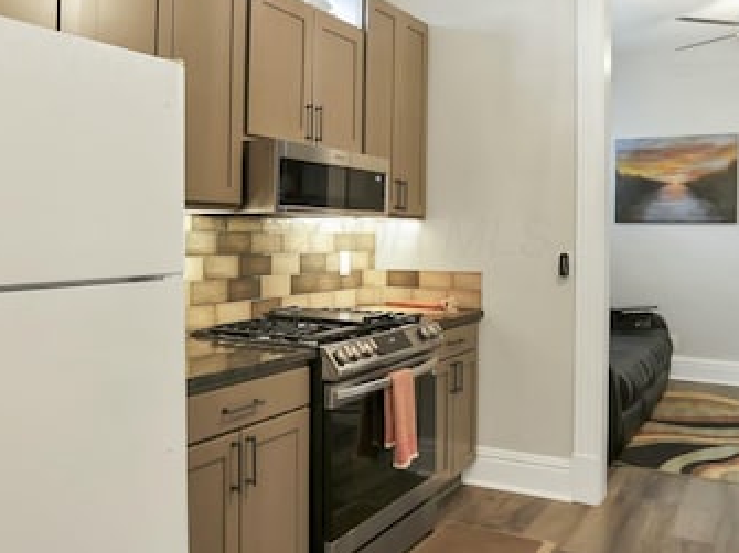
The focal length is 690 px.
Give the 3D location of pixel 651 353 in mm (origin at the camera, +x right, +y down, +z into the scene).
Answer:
(1940, 523, 4666)

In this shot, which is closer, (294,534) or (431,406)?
(294,534)

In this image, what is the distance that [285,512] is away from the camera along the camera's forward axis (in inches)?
88.5

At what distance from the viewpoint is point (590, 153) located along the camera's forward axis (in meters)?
3.22

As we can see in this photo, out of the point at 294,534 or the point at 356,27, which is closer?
the point at 294,534

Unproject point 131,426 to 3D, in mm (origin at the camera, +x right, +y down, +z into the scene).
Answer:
(-461, 289, 1403)

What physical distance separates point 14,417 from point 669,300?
5683 millimetres

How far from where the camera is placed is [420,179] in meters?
3.63

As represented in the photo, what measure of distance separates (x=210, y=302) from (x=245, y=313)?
0.22 metres

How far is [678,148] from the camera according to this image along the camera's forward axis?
5.68 metres

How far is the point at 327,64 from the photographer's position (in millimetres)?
2861

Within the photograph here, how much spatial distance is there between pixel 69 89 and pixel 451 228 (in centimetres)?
256

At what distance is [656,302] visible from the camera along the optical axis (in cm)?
595

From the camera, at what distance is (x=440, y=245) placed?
12.0 feet

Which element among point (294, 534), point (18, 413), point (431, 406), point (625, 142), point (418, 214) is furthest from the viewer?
point (625, 142)

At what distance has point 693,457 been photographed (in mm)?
3868

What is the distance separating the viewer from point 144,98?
141 cm

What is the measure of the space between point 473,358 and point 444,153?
1.08 metres

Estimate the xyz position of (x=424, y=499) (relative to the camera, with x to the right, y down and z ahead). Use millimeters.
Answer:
(237, 919, 2927)

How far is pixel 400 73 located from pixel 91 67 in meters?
2.28

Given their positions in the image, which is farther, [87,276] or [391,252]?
[391,252]

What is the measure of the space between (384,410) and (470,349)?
0.98 m

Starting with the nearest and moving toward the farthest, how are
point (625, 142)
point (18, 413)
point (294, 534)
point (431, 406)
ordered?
point (18, 413) < point (294, 534) < point (431, 406) < point (625, 142)
